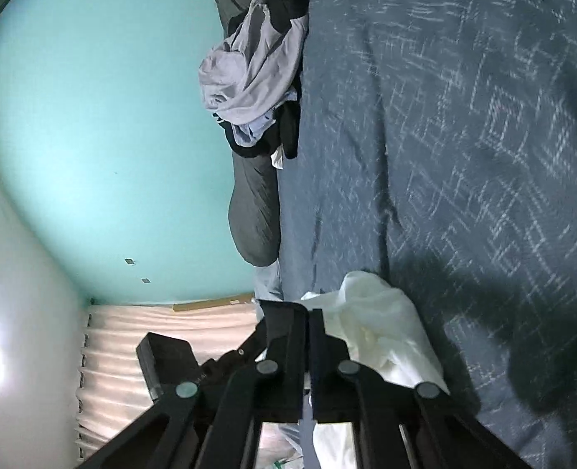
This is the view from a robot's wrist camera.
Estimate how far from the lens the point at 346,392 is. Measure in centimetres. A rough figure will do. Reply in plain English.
The depth of the point at 346,392 is 7 cm.
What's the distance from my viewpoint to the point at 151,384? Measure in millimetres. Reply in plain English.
The depth of the point at 151,384 is 211 mm.
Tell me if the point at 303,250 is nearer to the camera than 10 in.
nope
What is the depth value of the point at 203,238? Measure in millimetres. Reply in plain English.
The point at 203,238 is at a depth of 1718 mm.
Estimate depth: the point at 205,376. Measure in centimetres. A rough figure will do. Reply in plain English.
From the viewpoint of this photo, the point at 205,376 is 20 cm away.
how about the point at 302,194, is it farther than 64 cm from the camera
nope
